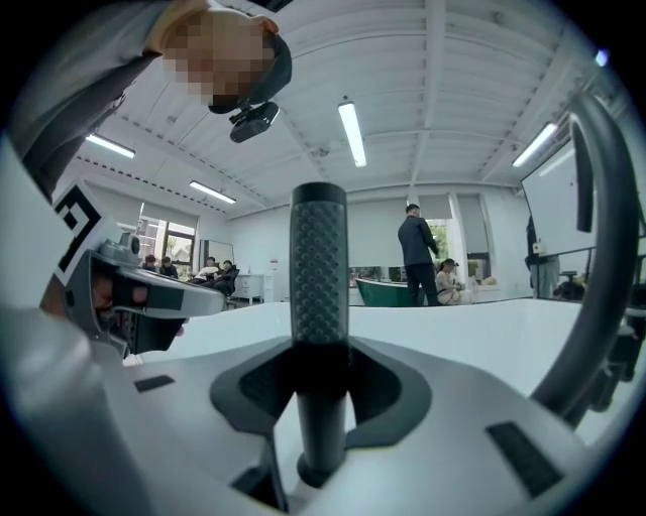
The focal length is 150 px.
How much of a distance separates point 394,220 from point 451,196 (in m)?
1.45

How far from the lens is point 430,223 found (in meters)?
2.86

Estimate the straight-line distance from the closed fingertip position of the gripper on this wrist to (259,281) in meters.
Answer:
4.17

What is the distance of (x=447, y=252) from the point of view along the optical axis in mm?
2738

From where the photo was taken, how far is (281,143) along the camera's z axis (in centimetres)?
204.6

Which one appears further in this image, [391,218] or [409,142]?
[391,218]

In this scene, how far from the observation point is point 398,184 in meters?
2.88

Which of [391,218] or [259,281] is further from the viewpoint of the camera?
[259,281]

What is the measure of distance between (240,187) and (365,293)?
3.49 meters

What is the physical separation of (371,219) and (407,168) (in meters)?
1.31

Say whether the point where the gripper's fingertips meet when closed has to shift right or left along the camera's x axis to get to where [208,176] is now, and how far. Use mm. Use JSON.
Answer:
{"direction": "left", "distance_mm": 2279}

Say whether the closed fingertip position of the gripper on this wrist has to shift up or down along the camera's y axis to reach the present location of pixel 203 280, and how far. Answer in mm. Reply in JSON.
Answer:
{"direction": "down", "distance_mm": 413}

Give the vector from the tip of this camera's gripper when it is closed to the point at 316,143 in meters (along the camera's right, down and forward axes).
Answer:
(-0.130, -1.924, 1.994)

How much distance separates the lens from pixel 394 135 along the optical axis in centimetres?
184.9

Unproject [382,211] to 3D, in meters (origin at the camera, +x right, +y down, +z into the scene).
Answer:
(1.291, -1.102, 3.242)

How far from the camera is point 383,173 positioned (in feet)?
9.32

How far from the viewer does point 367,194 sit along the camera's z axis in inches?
129.37

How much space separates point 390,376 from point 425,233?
2.04m

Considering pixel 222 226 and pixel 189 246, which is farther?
pixel 222 226

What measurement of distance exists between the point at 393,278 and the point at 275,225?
325.2 cm

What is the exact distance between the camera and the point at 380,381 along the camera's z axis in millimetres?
72

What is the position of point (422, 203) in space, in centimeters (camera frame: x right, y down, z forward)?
(213.8, -124.7, 290.3)

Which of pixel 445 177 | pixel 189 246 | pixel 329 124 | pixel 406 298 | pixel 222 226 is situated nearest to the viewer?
pixel 329 124

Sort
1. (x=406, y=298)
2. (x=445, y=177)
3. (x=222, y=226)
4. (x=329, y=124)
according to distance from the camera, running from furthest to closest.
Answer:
(x=222, y=226), (x=445, y=177), (x=406, y=298), (x=329, y=124)

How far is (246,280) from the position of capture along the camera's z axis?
3.58 m

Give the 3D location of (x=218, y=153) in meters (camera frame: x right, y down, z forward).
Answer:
(-1.861, -1.860, 2.023)

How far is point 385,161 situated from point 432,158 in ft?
3.02
